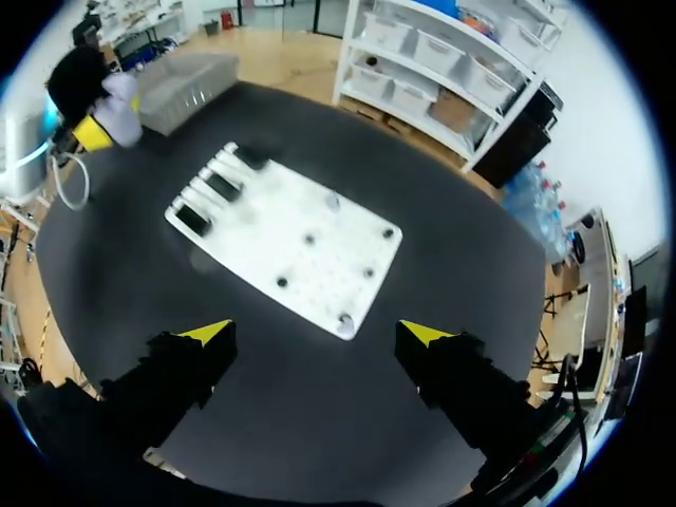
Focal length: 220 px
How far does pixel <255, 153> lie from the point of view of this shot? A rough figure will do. Approx. 28 cm
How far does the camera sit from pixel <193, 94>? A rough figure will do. Approx. 31 cm
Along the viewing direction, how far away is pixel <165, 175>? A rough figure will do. Approx. 29 cm
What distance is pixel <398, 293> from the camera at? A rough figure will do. Approx. 27 cm
